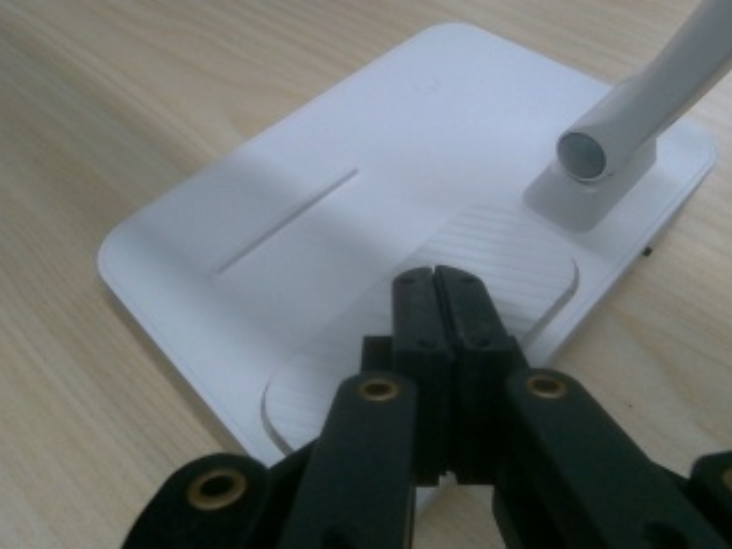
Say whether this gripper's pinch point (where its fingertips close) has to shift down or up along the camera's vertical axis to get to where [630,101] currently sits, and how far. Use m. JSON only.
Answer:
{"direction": "up", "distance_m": 0.046}

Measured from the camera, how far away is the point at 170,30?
236 mm

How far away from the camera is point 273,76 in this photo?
0.214 metres

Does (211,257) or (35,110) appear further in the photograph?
(35,110)

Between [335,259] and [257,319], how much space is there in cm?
2.7

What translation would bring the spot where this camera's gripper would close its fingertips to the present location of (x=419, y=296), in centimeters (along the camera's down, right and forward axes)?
(-0.3, -0.4, -1.9)

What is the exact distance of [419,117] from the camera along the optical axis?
0.570ft

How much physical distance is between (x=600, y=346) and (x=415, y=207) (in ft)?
0.221

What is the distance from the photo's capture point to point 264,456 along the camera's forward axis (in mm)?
103

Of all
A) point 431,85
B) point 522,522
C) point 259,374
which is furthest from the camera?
point 431,85

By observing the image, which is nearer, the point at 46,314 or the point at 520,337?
the point at 520,337

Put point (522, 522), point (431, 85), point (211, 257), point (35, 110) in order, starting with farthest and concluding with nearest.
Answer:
point (35, 110), point (431, 85), point (211, 257), point (522, 522)

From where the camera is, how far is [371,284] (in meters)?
0.135

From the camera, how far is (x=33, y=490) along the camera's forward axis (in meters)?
0.128

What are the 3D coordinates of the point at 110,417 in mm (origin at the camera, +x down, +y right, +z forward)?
(39, -69, 137)

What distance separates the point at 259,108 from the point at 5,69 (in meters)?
0.120

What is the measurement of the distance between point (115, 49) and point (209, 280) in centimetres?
15.3

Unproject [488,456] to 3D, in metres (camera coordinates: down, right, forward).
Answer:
(0.028, 0.019, 0.076)

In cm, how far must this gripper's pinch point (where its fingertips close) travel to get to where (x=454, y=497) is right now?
4.9

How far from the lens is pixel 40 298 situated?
159 mm

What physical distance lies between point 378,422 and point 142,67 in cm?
21.7

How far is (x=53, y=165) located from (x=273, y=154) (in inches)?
3.50

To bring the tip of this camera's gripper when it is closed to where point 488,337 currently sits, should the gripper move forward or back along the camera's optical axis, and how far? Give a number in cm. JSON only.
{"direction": "back", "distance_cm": 3.3}

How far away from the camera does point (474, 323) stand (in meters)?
0.083

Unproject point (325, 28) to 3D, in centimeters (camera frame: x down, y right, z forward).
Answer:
(-11.4, -1.8, 23.1)

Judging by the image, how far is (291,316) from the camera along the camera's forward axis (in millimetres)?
132
